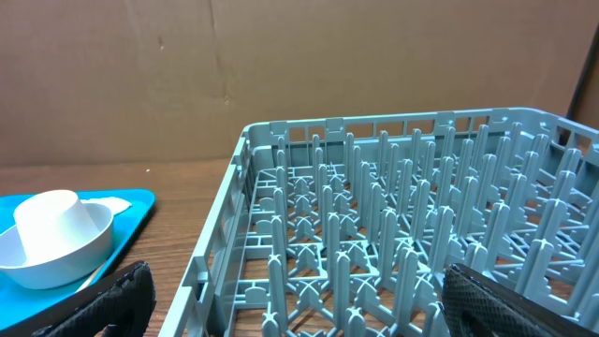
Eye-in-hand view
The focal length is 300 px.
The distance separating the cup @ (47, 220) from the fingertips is 35.1 centimeters.
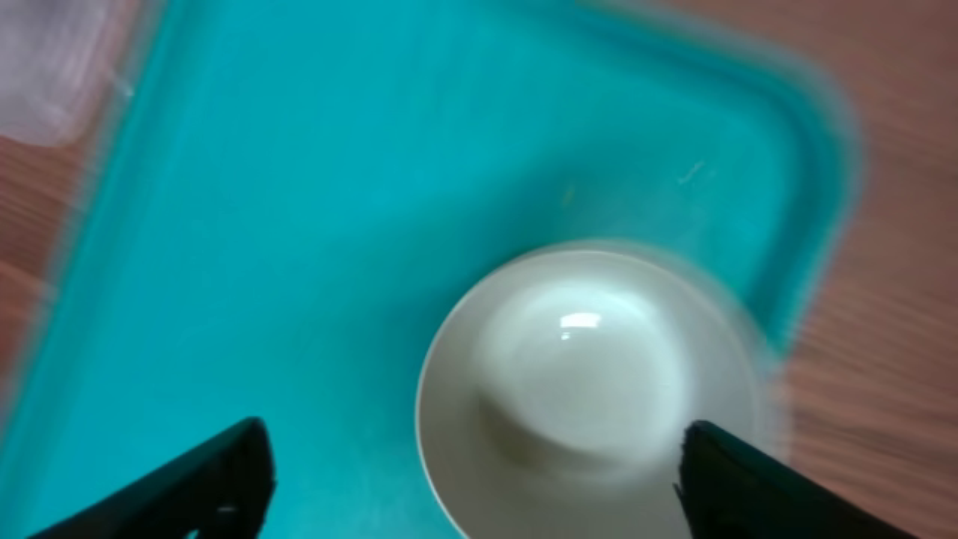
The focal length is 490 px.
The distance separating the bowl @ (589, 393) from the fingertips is 12.8 centimeters.
